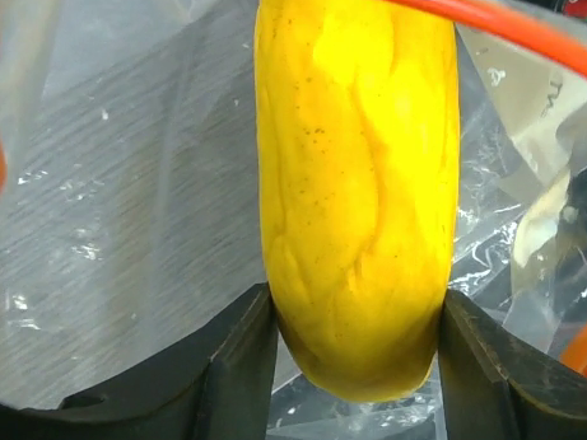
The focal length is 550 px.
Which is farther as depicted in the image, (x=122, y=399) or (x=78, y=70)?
(x=78, y=70)

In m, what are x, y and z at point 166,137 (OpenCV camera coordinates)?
(-0.049, -0.032, 0.225)

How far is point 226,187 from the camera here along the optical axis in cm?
22.7

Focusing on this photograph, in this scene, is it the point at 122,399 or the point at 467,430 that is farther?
the point at 467,430

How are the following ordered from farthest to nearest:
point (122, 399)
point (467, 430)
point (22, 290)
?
1. point (22, 290)
2. point (467, 430)
3. point (122, 399)

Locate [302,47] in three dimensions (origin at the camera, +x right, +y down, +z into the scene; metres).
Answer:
(0.002, -0.034, 0.110)

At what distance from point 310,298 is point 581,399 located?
0.064m

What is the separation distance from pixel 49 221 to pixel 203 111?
7.1cm

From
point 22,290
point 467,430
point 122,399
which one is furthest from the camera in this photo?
point 22,290

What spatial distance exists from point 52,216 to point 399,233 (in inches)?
5.99

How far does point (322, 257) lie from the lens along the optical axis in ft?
0.393

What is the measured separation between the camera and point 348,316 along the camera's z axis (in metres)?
0.122

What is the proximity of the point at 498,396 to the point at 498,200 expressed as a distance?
0.571 ft

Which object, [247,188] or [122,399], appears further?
[247,188]

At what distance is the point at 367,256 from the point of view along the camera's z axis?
0.118m

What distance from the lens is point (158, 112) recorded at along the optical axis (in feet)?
0.736

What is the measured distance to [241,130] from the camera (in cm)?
22.8

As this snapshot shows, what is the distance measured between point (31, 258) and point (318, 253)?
0.468 ft

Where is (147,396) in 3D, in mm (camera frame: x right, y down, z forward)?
(-21, 25, 81)

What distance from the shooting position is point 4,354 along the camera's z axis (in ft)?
0.712

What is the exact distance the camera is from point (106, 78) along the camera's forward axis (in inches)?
8.75

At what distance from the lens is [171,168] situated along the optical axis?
0.225 meters
